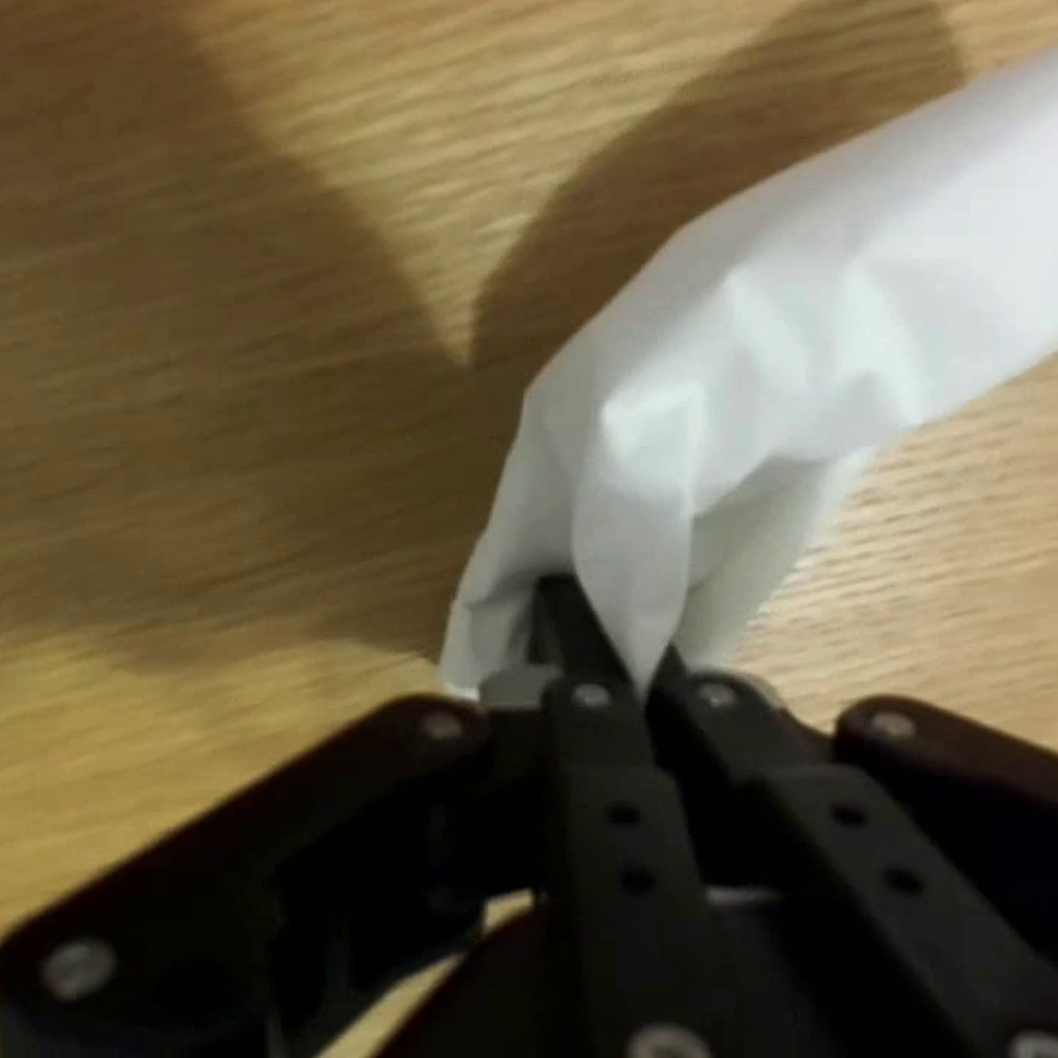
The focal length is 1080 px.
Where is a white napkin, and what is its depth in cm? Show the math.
Pixel: (901, 269)
Endpoints: (719, 207), (897, 437)
Size in the image = √((897 − 719)² + (437 − 207)²) = 291 px
Real size ≈ 3.6 cm
Depth = focal length × real size ÷ size in the image = 1080 × 3.6 ÷ 291 = 13.4 cm
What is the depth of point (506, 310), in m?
0.157
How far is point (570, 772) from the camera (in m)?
0.104
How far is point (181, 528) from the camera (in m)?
0.166
